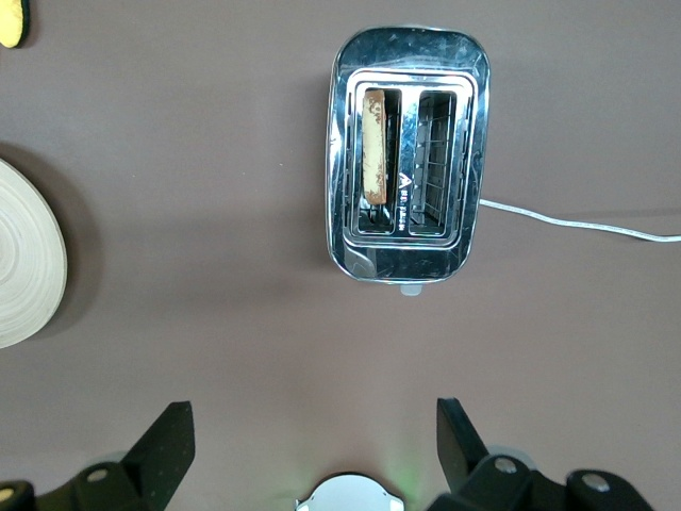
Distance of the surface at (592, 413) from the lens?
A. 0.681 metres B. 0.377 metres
A
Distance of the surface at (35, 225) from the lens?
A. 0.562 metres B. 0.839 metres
A
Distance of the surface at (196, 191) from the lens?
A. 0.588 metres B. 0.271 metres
A
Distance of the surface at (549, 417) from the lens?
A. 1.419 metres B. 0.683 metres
B
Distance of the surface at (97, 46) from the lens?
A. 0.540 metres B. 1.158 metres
A
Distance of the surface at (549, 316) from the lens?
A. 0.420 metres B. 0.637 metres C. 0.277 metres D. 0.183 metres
B
